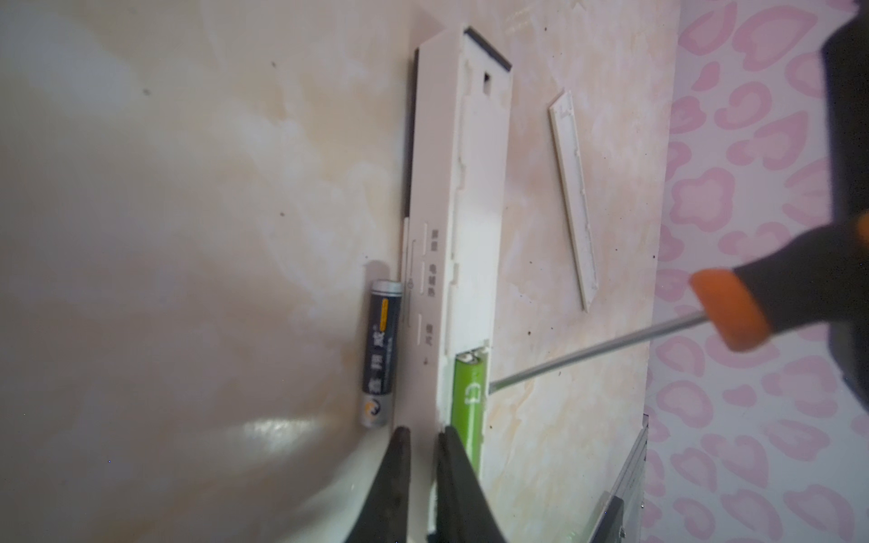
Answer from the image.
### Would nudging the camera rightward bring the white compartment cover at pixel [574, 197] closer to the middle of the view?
Yes.

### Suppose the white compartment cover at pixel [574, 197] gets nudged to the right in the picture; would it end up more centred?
No.

